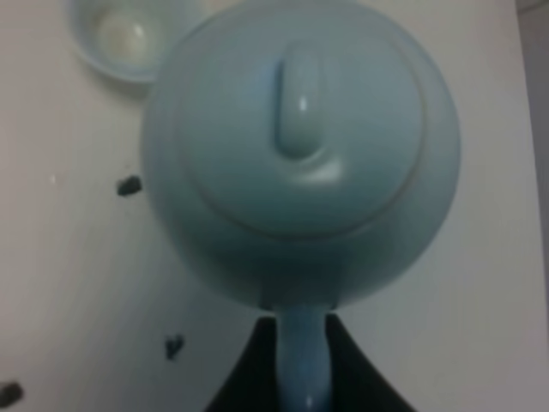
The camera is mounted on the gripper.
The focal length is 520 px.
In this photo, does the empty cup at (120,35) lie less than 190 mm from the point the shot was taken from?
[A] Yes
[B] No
[B] No
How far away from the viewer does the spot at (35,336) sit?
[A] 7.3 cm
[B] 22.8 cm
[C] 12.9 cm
[B] 22.8 cm
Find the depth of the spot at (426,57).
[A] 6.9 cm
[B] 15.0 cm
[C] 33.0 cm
[C] 33.0 cm
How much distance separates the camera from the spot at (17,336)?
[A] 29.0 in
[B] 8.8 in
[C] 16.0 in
[B] 8.8 in
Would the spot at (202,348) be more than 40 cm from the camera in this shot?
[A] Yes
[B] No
[B] No
